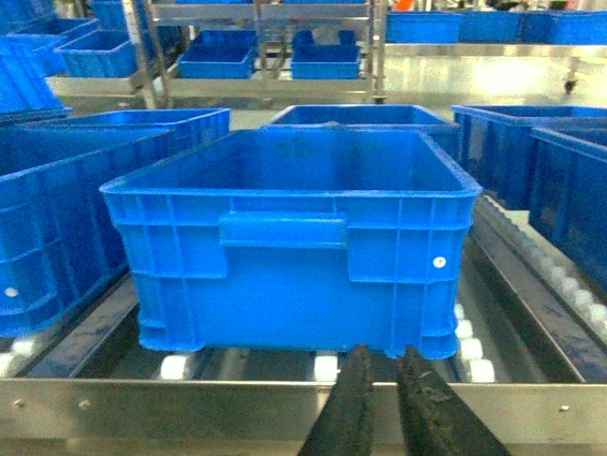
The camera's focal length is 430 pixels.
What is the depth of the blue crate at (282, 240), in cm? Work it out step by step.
True size: about 29.1 cm
Edge pixels: (122, 236), (462, 245)
Apparent size = sqrt((462 - 122)^2 + (245 - 236)^2) = 340 px
Distance = focal length * true size / apparent size = 430 * 29.1 / 340 = 36.8 cm
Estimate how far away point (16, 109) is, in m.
0.992
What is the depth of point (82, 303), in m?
0.495
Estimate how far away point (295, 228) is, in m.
0.341
